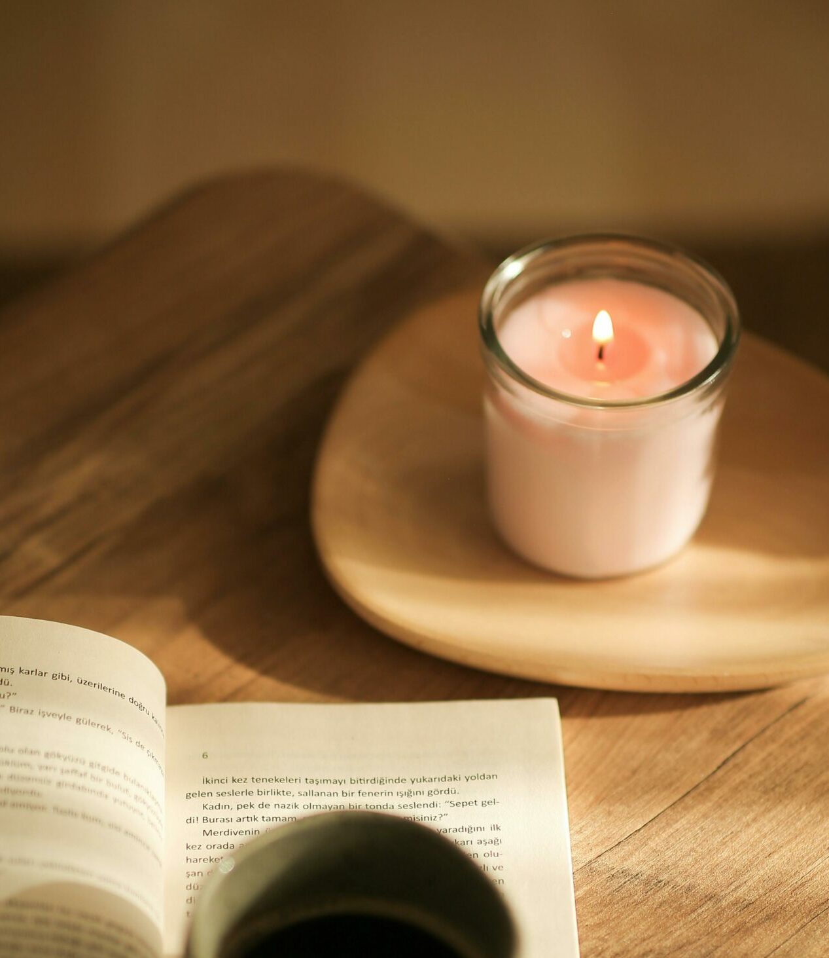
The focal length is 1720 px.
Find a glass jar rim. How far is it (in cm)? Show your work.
Pixel: (632, 244)
Opposite edges: (479, 306), (739, 327)
Span in the image = √((739 − 479)² + (327 − 306)²) = 261 px
Physical span ≈ 8.2 cm
Depth = focal length × physical span ÷ span in the image = 1720 × 8.2 ÷ 261 = 54.0 cm
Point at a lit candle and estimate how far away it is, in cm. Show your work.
Pixel: (604, 401)
Opposite edges: (587, 575), (616, 237)
Span in the image = √((616 − 587)² + (575 − 237)²) = 339 px
Physical span ≈ 10.6 cm
Depth = focal length × physical span ÷ span in the image = 1720 × 10.6 ÷ 339 = 53.8 cm
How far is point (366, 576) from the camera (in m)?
0.556
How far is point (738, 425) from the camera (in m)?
0.607
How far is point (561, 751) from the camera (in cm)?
51.8
